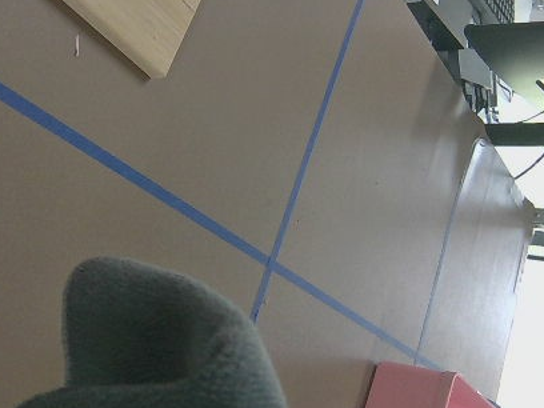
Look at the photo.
Of pixel 255,366 and pixel 247,106, the one sitting further away is pixel 247,106.
The distance from pixel 519,270 to pixel 510,202 is 15.8cm.
The distance separating pixel 228,239 and pixel 247,106 is roughly 12.7cm.
The distance from pixel 255,366 to pixel 486,31 is 85.2cm.
As far as I can tell, pixel 412,20 is 83.6cm from the camera.
The z-distance from the camera to pixel 510,202 is 120.2cm.
Along the optical axis, pixel 519,270 is offset behind pixel 486,31 by 37.9cm.
From where the picture was taken, pixel 228,239 is about 57.7cm away.
